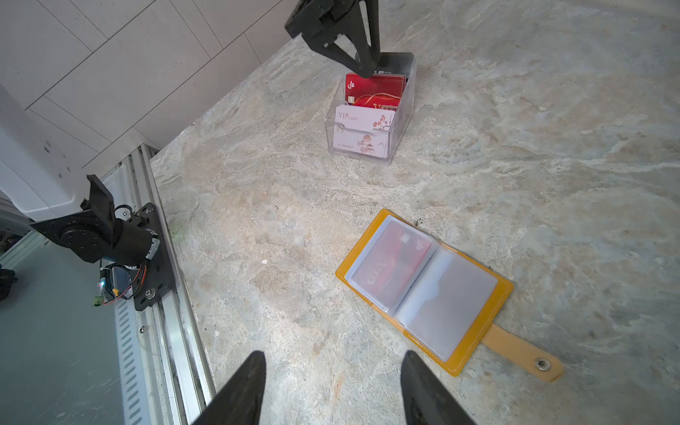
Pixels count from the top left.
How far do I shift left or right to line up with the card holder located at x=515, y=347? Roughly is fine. 175 mm right.
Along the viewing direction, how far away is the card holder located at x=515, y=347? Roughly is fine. About 219 mm from the camera.
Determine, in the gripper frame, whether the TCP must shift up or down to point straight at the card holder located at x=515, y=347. Move the gripper down.
